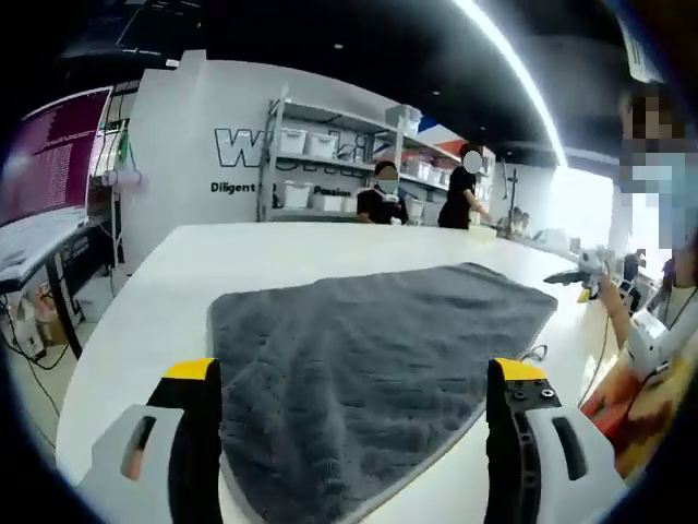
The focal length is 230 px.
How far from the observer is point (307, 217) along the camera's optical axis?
111.65 inches

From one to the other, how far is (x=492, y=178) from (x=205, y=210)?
5.832 m

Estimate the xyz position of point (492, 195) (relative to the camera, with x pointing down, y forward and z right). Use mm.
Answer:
(-1666, 4885, 3511)

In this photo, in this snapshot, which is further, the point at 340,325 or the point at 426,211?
the point at 426,211

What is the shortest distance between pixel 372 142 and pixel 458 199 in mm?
1705

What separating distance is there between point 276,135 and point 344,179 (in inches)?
53.79

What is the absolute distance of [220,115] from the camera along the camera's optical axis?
188.9 cm

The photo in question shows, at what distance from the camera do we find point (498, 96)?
7.366 ft

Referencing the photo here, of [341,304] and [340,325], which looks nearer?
[340,325]

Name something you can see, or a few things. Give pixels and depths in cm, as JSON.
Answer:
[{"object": "white table", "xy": [164, 284], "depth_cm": 30.9}, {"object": "grey towel", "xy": [371, 349], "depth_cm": 23.9}]

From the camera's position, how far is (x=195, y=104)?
1639 millimetres

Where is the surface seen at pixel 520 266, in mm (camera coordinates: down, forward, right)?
(19, 762, 685)

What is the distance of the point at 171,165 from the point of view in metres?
1.743

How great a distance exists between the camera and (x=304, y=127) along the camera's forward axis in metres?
2.464

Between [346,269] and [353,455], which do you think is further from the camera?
[346,269]

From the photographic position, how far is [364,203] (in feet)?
6.805

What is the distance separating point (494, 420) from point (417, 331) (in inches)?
8.59

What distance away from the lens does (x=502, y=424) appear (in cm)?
6.0
